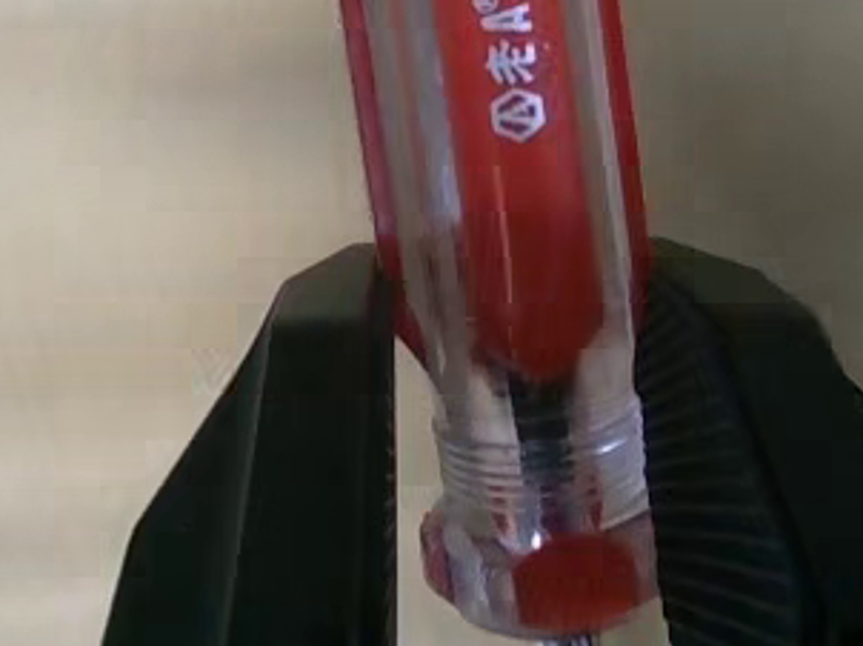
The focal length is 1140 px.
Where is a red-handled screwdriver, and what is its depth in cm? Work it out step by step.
Pixel: (475, 21)
Edges: (376, 212), (639, 175)
Apparent size = sqrt((639 - 376)^2 + (212 - 175)^2) = 266 px
Physical size ≈ 2.1 cm
Depth = focal length * physical size / apparent size = 1140 * 2.1 / 266 = 9.0 cm
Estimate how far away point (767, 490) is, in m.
0.064
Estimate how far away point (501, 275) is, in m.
0.088
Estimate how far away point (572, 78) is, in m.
0.085
